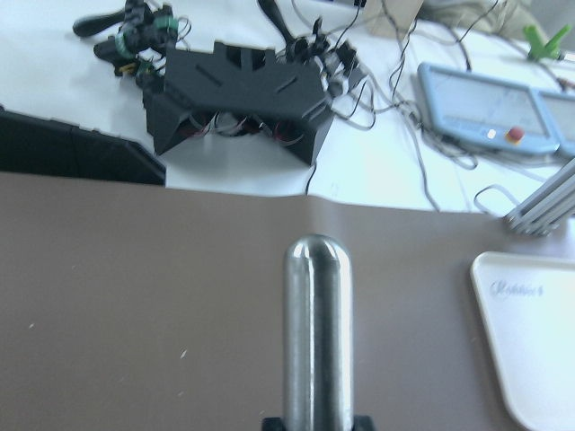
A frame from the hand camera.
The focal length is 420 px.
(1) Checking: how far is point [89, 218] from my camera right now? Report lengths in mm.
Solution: 473 mm
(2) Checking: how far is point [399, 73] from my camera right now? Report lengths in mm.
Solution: 967 mm
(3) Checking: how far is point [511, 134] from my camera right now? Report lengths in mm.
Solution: 879 mm
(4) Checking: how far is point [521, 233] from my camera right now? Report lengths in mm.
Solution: 625 mm
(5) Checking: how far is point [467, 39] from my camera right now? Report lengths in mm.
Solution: 1118 mm
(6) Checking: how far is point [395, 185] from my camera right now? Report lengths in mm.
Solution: 771 mm
